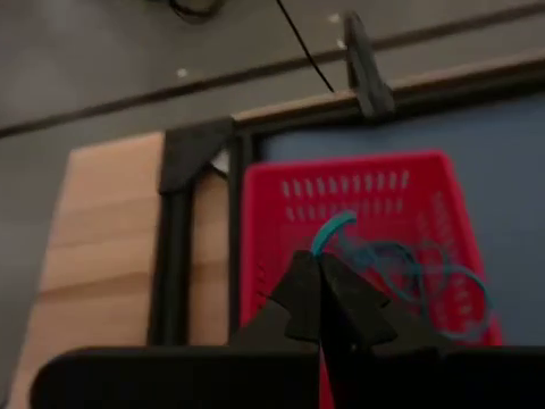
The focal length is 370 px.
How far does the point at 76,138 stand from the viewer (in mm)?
1794

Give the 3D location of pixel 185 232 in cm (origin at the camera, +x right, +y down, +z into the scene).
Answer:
(-6.4, 2.1, 27.6)

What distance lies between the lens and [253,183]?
0.22 m

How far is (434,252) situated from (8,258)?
1.81m

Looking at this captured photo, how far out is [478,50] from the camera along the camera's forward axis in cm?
137.0

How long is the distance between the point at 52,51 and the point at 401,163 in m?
2.54

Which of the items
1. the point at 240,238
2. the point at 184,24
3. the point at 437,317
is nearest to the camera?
the point at 437,317

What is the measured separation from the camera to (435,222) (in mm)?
207

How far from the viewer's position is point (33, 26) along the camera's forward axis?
236.6 cm

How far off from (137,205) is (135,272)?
2.36 inches

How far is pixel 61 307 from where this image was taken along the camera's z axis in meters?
0.29

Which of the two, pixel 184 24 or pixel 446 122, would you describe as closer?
pixel 446 122

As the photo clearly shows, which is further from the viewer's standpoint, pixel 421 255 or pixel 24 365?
pixel 24 365

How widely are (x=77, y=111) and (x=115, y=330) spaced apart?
1913mm

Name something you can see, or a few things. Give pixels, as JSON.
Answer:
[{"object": "red basket", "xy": [361, 224]}, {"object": "teal rubber band", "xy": [330, 231]}]

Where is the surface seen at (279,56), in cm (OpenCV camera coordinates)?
(3.5, -67.1, 166.9)

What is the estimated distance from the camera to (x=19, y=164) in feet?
5.96

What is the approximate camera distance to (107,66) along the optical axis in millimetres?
1984
